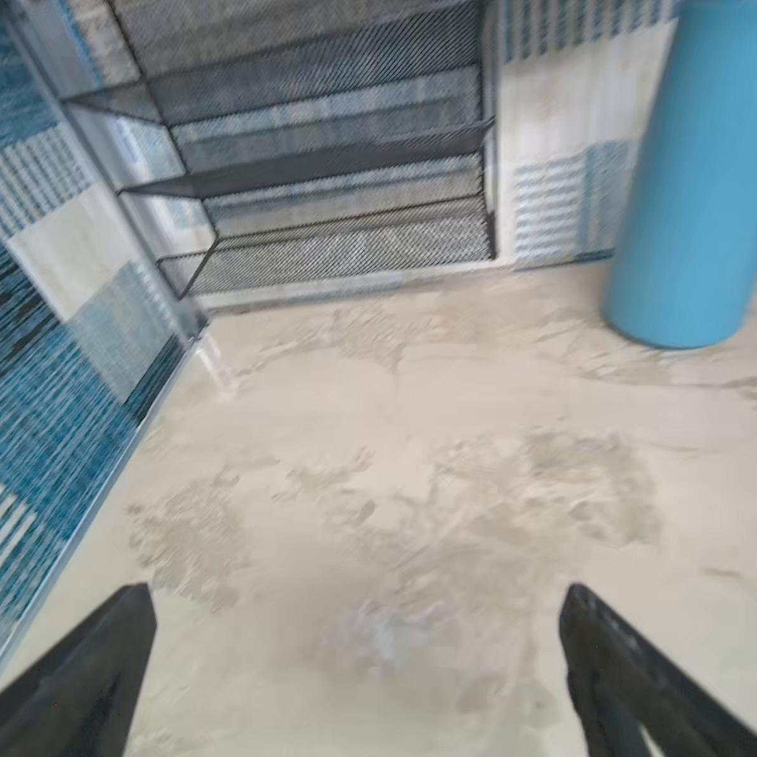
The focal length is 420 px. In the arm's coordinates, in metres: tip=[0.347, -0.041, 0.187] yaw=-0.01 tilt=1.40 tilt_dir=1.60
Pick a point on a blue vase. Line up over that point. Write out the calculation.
Blue vase: at (713, 170)
Spot straight below the gripper: below the picture
Error right in the picture ≈ 0.231 m
Error up in the picture ≈ 0.233 m
Picture right, in the arm's axes = (cos(yaw), sin(yaw)) = (cos(-0.01), sin(-0.01)) = (1.000, -0.010)
Picture up, in the arm's axes = (-sin(yaw), cos(yaw)) = (0.010, 1.000)
Move = error right × picture right + error up × picture up = 0.231 × (1.000, -0.010) + 0.233 × (0.010, 1.000) = (0.233, 0.231) m
Goal = tip + move = (0.347, -0.041) + (0.233, 0.231) = (0.580, 0.190) m
Distance to move = √(0.233² + 0.231²) = 0.328 m
Lined up before the move (within 0.02 m)? 0.328 ≥ 0.02, so no
